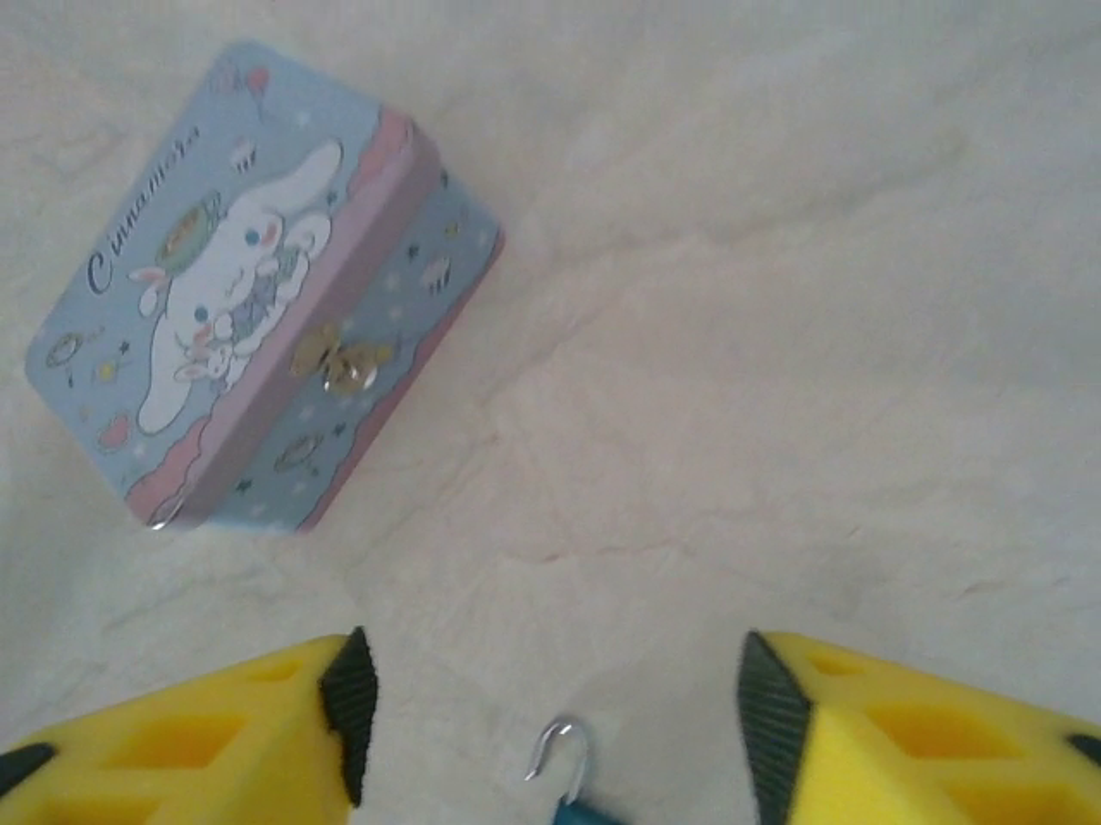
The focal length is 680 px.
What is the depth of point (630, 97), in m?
0.292
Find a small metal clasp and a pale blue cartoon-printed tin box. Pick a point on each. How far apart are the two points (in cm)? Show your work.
Small metal clasp: at (341, 363), depth ≈ 25.6 cm
Pale blue cartoon-printed tin box: at (258, 293), depth ≈ 24.4 cm
Offset across the image ≈ 3.6 cm
Depth offset = 25.6 - 24.4 = 1.2 cm
Straight-line distance = sqrt(offset across the image^2 + depth offset^2) = sqrt(3.6^2 + 1.2^2) = 3.8 cm
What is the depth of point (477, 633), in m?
0.261
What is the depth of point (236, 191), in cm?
26.2
